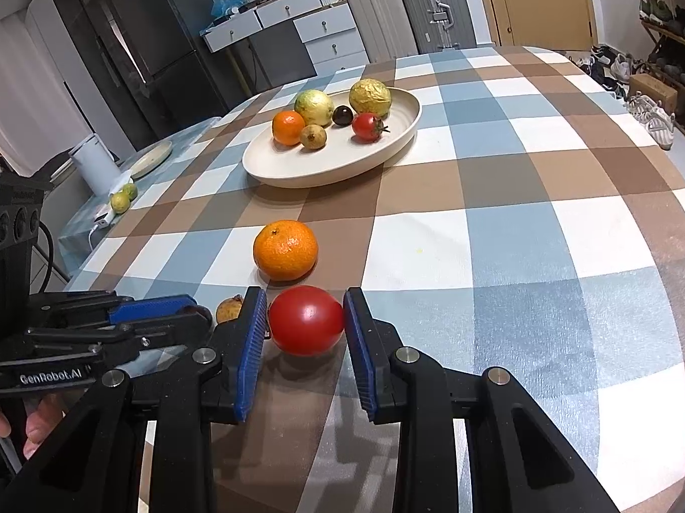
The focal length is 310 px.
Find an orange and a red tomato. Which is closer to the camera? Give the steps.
Orange: at (284, 247), depth ≈ 18.7 cm
Red tomato: at (307, 320), depth ≈ 11.8 cm
Depths: 11.8 < 18.7
Closer: red tomato
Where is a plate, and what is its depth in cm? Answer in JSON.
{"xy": [162, 150], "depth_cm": 96.1}
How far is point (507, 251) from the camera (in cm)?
15.3
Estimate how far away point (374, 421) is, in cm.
6.7
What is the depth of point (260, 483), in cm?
10.7
